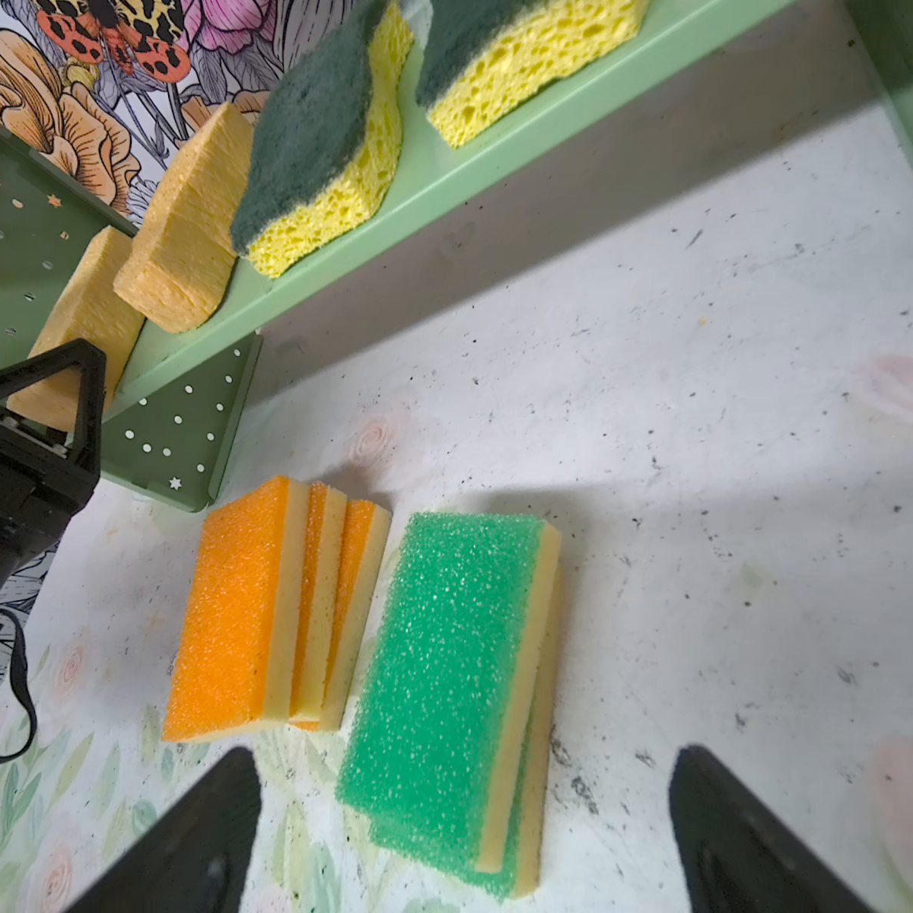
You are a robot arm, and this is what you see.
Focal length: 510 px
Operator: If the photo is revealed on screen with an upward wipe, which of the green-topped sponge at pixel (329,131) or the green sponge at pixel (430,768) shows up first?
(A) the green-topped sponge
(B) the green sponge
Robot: B
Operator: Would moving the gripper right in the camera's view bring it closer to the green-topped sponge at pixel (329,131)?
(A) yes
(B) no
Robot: B
